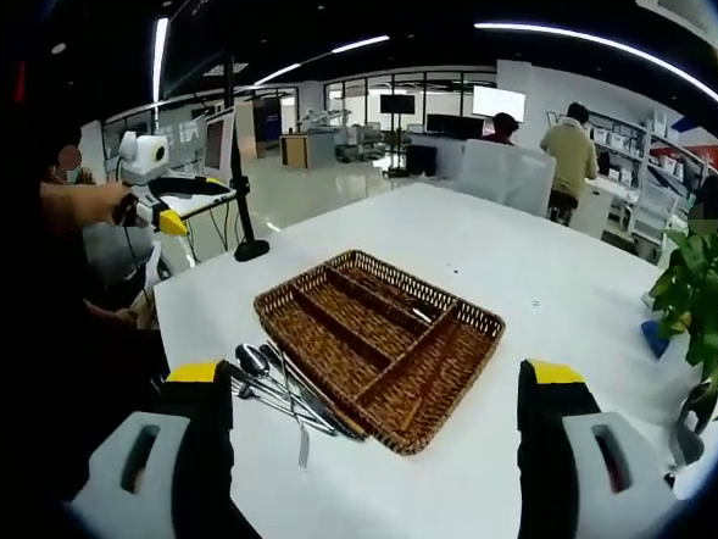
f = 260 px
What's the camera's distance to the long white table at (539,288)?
19.1 inches.
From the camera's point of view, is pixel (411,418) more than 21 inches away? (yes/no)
No.
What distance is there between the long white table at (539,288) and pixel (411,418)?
16.8 inches.
